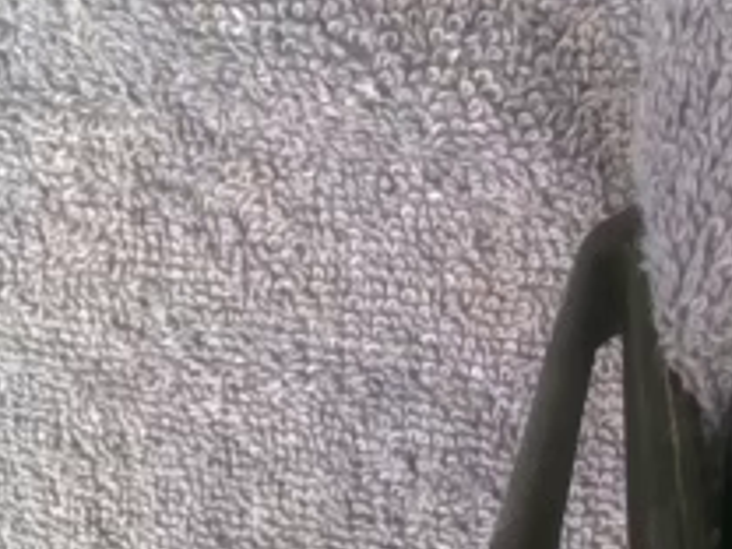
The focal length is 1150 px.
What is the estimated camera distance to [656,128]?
0.362ft

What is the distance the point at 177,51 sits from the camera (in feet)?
0.452

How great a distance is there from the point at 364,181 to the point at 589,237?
0.092ft

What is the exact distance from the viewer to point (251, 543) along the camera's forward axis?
0.156 meters

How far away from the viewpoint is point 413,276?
5.30 inches

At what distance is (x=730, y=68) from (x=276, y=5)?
0.052 meters

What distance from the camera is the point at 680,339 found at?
0.105 metres

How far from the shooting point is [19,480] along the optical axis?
167 millimetres

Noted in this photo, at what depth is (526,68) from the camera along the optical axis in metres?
0.121

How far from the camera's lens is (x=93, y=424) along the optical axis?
0.523 ft

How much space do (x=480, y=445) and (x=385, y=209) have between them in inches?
1.19

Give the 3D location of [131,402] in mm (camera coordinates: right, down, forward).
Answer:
(-29, 17, 156)

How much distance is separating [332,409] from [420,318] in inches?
0.70

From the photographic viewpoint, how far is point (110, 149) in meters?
0.146

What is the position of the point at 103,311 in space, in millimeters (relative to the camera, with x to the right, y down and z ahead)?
(-32, 5, 154)

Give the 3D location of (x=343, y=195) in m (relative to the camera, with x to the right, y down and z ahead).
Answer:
(-0.002, -0.009, 0.135)

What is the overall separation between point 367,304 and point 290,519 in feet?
0.108
